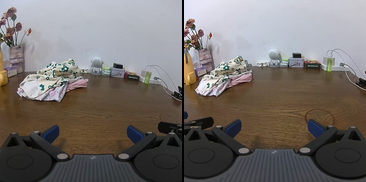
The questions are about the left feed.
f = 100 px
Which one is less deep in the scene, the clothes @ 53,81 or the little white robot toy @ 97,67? The clothes
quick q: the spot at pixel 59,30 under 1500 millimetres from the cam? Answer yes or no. Yes
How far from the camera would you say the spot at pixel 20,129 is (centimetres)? Approximately 19.6 centimetres
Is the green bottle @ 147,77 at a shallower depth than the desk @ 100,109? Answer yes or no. No
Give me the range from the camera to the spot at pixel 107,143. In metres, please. Approximately 0.190 metres
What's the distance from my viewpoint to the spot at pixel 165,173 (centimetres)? Approximately 3.2 centimetres
